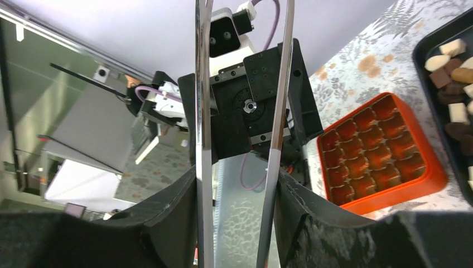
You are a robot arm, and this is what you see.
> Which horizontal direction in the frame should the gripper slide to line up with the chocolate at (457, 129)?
right
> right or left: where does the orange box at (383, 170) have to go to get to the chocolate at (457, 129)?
right
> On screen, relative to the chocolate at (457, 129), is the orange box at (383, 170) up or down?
down
